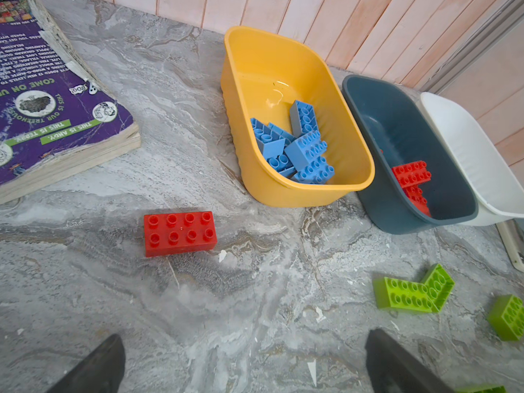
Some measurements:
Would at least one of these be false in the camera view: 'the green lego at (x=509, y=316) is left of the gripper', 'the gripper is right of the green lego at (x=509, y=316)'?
Yes

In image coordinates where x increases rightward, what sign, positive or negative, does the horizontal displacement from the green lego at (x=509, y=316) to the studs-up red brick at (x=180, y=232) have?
Negative

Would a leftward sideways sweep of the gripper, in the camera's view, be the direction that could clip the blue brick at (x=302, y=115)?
No

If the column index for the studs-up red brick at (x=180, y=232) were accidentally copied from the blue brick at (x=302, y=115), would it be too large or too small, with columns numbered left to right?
Too large

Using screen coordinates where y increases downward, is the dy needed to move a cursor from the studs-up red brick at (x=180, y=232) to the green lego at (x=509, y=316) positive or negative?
Positive

